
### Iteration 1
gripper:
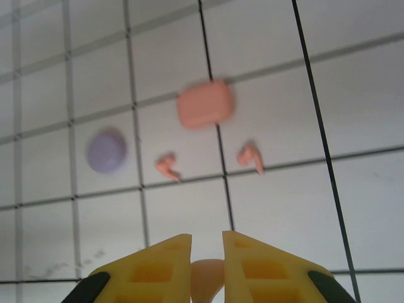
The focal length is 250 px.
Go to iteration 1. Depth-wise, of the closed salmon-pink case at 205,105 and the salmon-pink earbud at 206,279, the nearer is the salmon-pink earbud.
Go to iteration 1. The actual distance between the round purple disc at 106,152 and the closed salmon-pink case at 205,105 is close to 12.7 centimetres.

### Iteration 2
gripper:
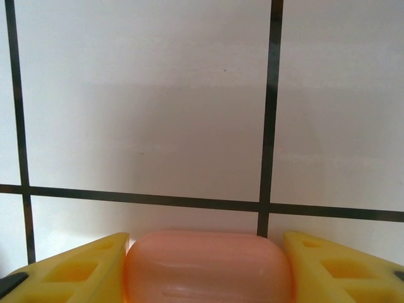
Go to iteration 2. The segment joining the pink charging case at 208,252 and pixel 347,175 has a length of 5.6 centimetres.
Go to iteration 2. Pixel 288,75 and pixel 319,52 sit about 1.2 centimetres from each other.
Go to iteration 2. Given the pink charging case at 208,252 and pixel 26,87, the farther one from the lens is pixel 26,87.
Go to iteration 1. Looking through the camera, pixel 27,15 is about 38.7 centimetres away.
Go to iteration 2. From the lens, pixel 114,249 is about 7.8 centimetres away.
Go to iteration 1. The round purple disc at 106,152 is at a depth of 28.7 centimetres.
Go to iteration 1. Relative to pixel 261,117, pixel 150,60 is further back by 5.1 centimetres.
